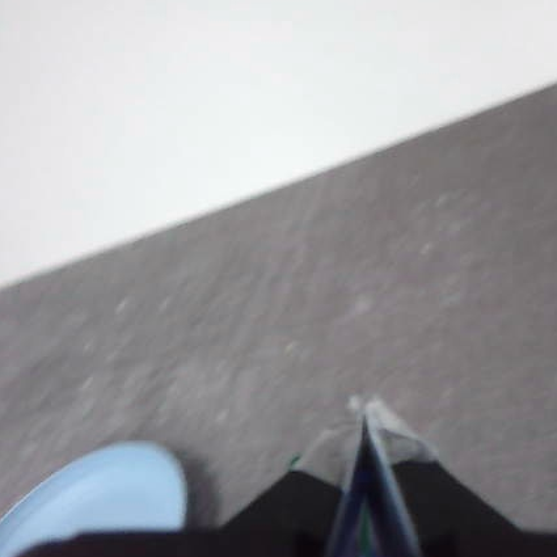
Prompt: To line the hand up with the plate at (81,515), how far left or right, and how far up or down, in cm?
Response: left by 21.8 centimeters and down by 24.7 centimeters

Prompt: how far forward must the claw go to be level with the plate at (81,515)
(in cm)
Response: 25.2 centimeters

